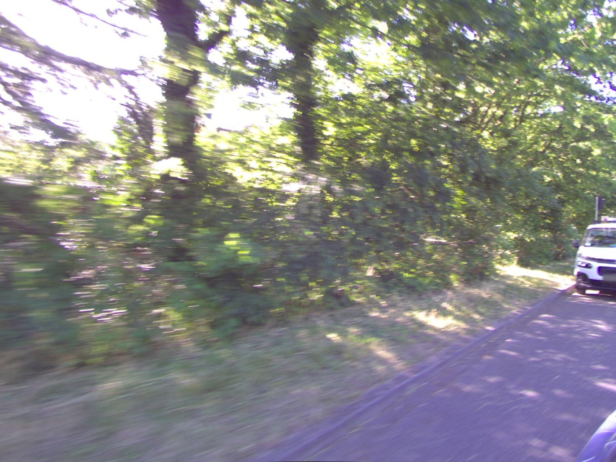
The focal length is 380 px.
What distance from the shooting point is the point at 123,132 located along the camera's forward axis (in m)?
4.35

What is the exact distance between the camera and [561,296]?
28.2 feet

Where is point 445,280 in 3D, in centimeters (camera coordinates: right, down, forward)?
(281, 98, 782)

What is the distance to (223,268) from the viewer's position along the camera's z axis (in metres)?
4.54

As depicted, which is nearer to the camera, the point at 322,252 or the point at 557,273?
the point at 322,252

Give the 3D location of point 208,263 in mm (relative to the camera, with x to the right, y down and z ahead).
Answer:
(-1030, 322, 3979)

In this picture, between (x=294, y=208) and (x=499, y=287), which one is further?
(x=499, y=287)

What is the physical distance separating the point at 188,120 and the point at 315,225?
6.25 feet

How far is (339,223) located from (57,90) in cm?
337

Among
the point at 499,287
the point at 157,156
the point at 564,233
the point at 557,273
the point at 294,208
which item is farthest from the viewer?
the point at 564,233

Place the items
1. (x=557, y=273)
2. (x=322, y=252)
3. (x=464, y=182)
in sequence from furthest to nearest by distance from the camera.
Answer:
(x=557, y=273) → (x=464, y=182) → (x=322, y=252)

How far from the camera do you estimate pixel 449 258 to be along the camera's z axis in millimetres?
8119

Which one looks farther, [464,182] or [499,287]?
[499,287]

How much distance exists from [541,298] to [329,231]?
5.17 m

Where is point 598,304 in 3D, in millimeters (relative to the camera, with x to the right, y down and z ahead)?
(5875, 1437, 7658)

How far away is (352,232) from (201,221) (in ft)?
6.56

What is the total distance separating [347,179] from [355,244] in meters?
1.51

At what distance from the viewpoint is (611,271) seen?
8.44m

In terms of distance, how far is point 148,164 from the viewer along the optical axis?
5.04 m

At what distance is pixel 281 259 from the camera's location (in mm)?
4653

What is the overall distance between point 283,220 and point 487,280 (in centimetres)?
608

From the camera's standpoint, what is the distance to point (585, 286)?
908cm

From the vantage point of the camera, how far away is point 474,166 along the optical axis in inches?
309
